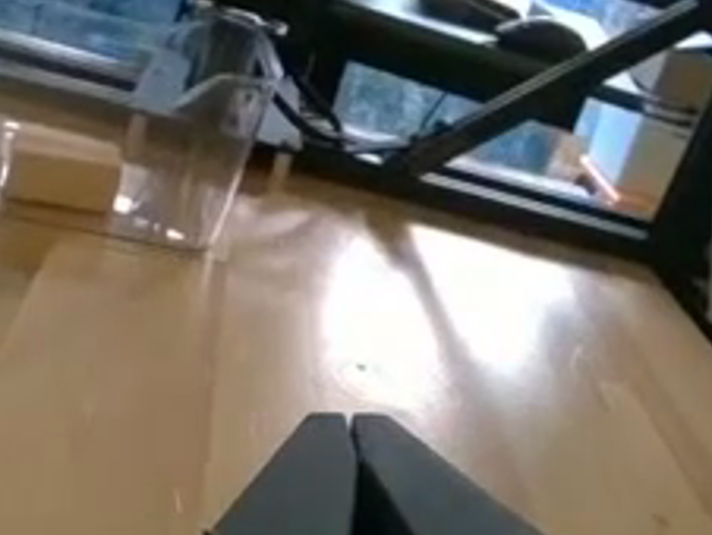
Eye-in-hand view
Query: how far away is the tan block at (61, 165) from the camera in this shot
I need it in m.
Result: 0.557
Query: Looking at the picture, what's the actual width of the tan block at (61, 165) (m)?
Result: 0.060
